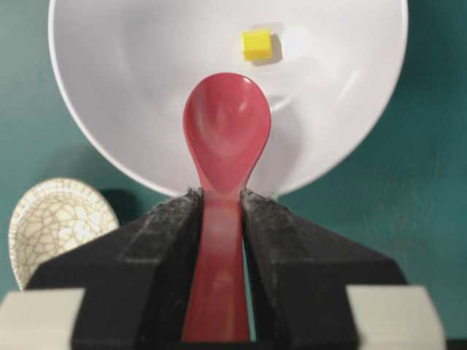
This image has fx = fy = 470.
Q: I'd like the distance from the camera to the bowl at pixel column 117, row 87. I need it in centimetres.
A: Roughly 22.8 centimetres from the viewpoint.
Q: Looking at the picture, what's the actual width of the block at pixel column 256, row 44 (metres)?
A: About 0.014 metres, judging by the image.
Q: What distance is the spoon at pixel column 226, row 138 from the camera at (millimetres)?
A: 198 millimetres.
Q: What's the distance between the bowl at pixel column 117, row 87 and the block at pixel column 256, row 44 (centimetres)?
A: Straight line: 7.2 centimetres.
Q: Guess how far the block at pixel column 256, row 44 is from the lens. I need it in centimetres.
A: Depth: 23.7 centimetres.
